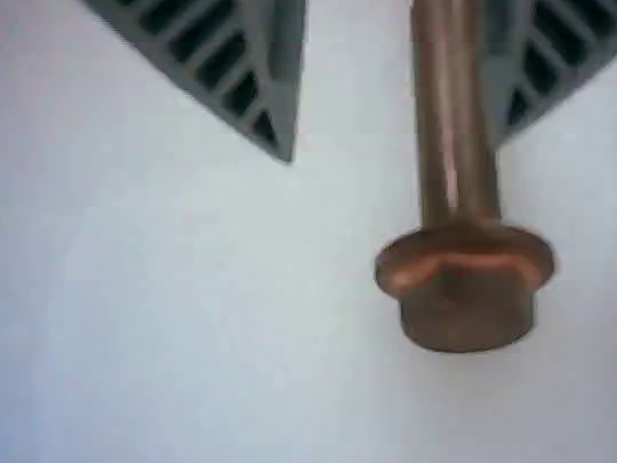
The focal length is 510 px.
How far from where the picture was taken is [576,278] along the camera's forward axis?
0.597ft

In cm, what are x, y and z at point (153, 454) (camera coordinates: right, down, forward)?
(-5.9, 8.5, 19.6)

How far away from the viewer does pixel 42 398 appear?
19.2 centimetres

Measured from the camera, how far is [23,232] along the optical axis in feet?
0.587

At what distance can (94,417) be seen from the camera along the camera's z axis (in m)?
0.193

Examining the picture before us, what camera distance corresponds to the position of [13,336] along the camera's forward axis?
0.187 meters

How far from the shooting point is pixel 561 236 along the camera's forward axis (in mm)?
179

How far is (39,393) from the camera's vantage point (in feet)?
0.628

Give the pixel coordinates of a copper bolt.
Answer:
[456, 198]

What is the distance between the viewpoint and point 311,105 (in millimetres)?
169
